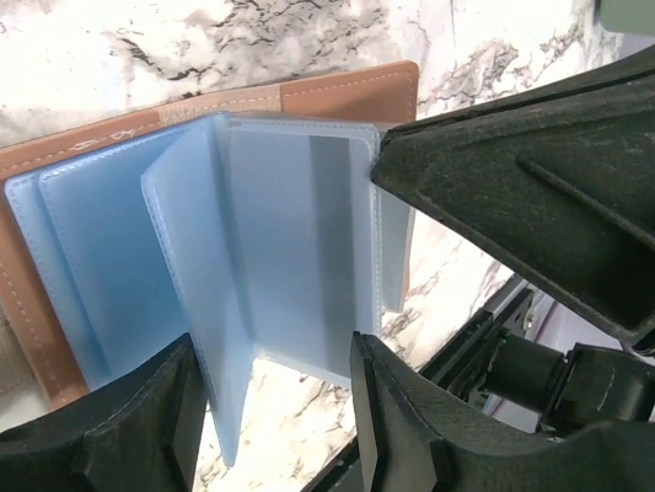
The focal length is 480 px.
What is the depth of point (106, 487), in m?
0.08
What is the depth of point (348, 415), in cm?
30.2
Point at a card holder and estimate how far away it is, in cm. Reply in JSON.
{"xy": [221, 228], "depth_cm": 15.7}
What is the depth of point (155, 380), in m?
0.10
